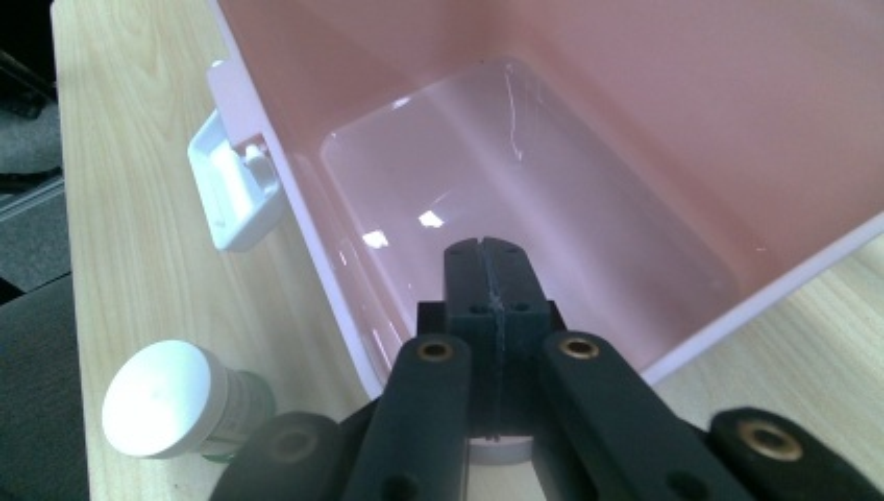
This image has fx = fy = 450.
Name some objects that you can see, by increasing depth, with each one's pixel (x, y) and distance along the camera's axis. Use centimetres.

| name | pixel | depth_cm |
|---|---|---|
| clear jar with white lid | [176, 397] | 15.8 |
| pink plastic box | [668, 174] | 22.7 |

